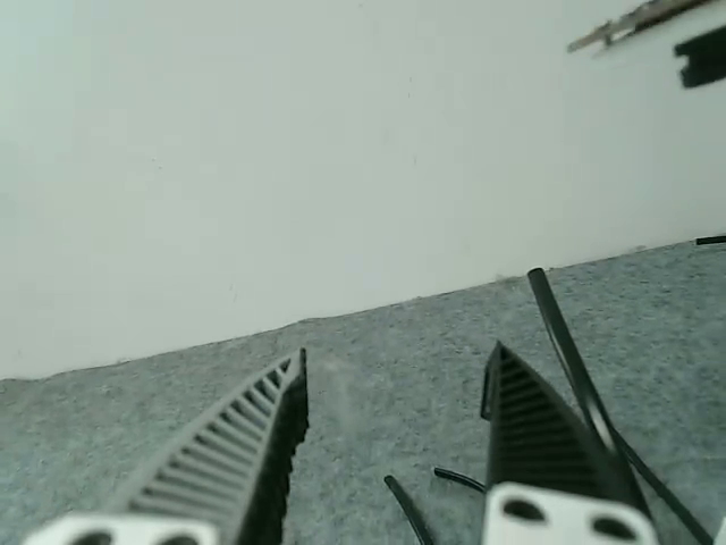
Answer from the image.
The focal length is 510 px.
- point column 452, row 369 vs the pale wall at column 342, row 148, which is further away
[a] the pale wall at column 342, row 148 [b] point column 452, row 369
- a
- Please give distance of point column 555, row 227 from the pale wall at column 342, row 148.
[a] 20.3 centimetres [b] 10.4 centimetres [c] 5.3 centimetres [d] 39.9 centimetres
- a
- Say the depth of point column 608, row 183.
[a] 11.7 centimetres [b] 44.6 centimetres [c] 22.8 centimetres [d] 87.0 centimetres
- b
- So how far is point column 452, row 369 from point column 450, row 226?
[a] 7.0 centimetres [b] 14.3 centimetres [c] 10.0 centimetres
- b
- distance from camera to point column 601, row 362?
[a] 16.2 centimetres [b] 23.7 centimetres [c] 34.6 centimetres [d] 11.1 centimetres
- c
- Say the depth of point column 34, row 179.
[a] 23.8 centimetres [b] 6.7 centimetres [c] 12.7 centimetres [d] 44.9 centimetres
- d
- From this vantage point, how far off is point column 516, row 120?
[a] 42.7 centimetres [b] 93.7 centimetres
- a
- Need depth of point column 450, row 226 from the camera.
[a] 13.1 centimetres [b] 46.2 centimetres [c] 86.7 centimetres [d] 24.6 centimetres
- b
